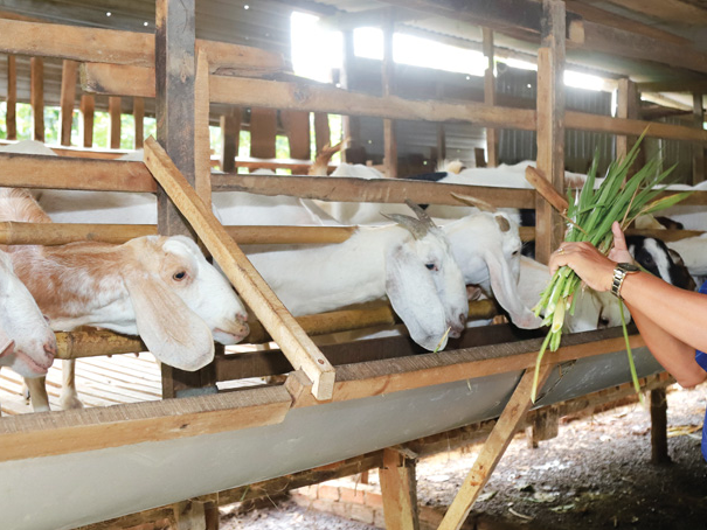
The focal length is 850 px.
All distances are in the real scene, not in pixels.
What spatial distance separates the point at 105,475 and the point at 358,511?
5065mm

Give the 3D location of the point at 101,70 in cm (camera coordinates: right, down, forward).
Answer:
(-72, -56, 253)

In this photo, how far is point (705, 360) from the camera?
2.49 meters

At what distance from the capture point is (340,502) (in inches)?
267

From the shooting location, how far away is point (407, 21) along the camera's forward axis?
7.43 m

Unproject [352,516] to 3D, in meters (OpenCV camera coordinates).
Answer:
(0.00, 1.98, 6.69)

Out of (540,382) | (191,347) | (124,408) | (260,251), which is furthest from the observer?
(260,251)

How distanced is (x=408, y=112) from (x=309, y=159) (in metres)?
5.01

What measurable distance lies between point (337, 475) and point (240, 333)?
1527mm

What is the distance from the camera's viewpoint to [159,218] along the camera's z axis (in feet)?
8.51

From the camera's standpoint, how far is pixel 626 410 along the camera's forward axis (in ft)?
32.7

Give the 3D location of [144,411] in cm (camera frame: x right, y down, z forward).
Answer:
(-41, 29, 173)

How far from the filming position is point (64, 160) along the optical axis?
2486mm

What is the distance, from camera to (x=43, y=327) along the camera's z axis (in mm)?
2205

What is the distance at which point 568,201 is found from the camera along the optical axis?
11.2 ft

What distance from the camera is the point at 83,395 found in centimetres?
519

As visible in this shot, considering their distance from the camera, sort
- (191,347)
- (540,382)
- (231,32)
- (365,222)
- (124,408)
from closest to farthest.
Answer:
(124,408)
(191,347)
(540,382)
(365,222)
(231,32)

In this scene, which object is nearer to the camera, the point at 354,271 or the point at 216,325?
the point at 216,325

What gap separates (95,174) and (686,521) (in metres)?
5.45

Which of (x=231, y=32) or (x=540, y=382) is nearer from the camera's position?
(x=540, y=382)

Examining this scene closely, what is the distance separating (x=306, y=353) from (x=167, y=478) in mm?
439

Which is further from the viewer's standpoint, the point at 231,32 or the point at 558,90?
the point at 231,32

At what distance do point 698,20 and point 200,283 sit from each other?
5815 mm
